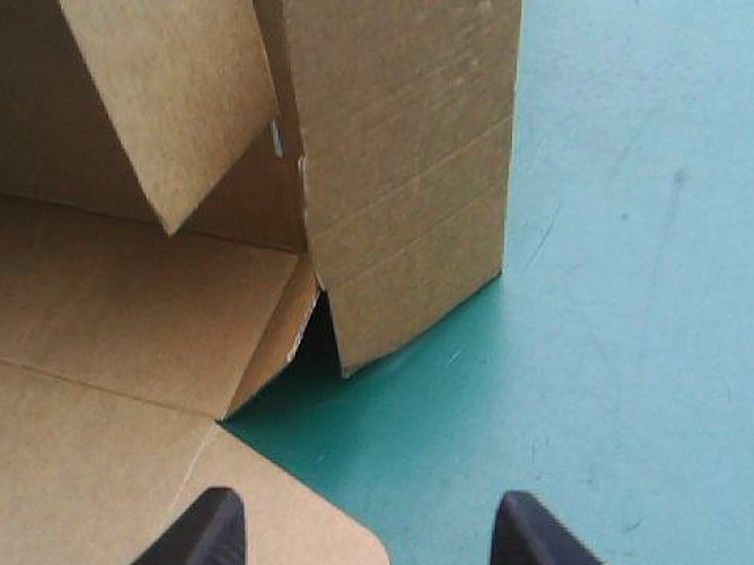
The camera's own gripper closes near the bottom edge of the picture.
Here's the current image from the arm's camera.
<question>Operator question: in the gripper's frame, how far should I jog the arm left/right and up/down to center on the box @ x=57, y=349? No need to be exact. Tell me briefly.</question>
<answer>It's 0.15m left and 0.06m down.</answer>
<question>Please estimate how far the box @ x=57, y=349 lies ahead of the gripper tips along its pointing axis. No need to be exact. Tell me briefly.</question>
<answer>That'd be 0.25m.</answer>
